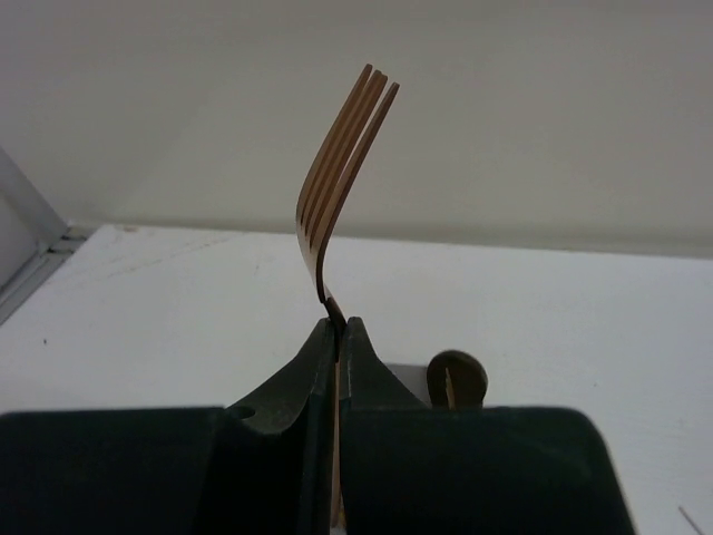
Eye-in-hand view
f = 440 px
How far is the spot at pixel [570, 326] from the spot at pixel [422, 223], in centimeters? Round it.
20 cm
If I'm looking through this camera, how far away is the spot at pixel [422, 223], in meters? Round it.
0.52 m
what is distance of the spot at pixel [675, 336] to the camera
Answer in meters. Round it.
0.38 m
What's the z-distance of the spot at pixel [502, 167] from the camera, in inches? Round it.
17 in
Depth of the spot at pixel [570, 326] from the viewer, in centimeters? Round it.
40 cm
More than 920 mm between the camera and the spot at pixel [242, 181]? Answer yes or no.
no
